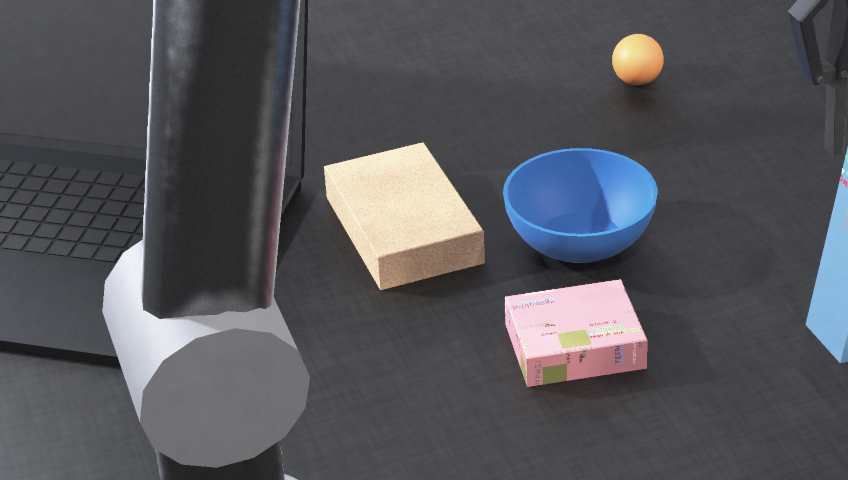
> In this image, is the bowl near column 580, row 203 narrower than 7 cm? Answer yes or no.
No
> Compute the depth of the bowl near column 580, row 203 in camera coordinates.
Roughly 149 cm
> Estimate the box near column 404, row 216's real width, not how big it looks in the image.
Roughly 9 cm
